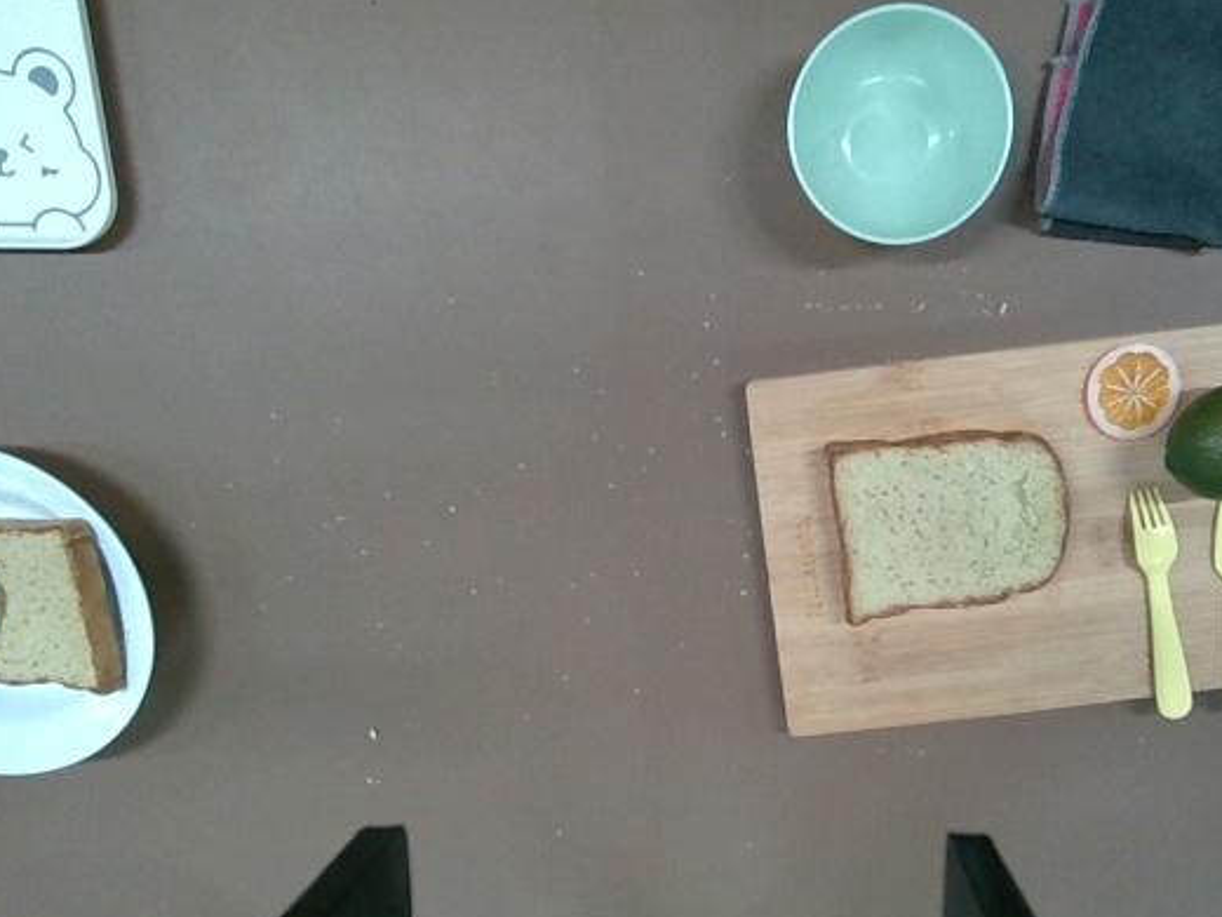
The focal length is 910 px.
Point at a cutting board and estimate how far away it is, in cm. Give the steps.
Location: (1065, 643)
Edges: (1015, 348), (1056, 705)
Size in the image = √((1056 - 1015)² + (705 - 348)²) = 359 px
Physical size ≈ 23.6 cm
Depth = focal length × physical size / size in the image = 910 × 23.6 / 359 = 59.8 cm
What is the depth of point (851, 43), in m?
0.496
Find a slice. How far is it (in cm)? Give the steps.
Location: (945, 518)
Edges: (840, 534), (1069, 504)
Size in the image = √((1069 - 840)² + (534 - 504)²) = 231 px
Physical size ≈ 14.0 cm
Depth = focal length × physical size / size in the image = 910 × 14.0 / 231 = 55.2 cm
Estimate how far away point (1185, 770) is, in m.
0.627
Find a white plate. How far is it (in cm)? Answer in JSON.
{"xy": [43, 725], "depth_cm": 60.6}
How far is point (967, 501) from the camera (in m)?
0.557
